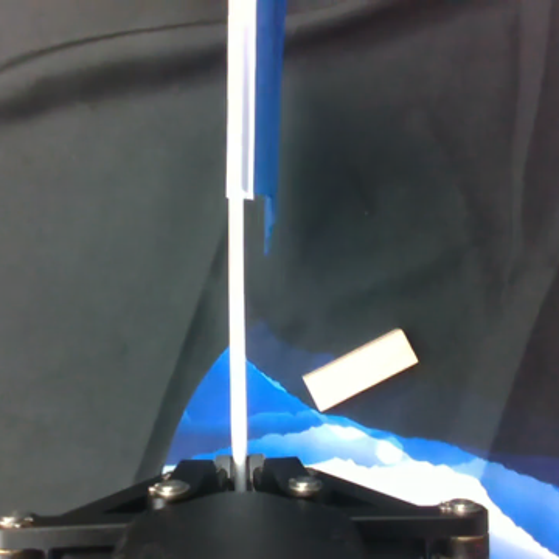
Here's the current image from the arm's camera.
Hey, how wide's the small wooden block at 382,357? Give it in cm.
Maybe 2.7 cm.
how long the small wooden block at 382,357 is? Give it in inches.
Maybe 2.9 in.
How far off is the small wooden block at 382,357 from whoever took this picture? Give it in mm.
That's 471 mm.
